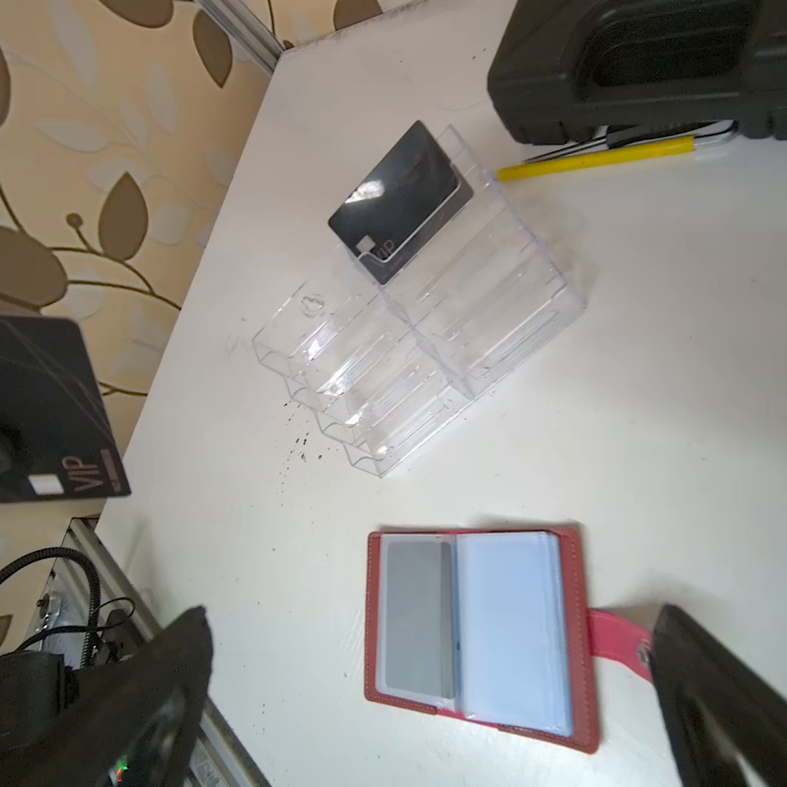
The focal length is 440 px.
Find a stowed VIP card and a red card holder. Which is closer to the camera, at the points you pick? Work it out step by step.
Stowed VIP card: pixel (411, 192), depth ≈ 28.5 cm
Red card holder: pixel (604, 635), depth ≈ 23.5 cm
Compare the depths: 23.5 < 28.5
Answer: red card holder
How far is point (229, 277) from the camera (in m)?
0.559
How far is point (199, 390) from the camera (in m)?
0.529
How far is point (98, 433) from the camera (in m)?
0.164
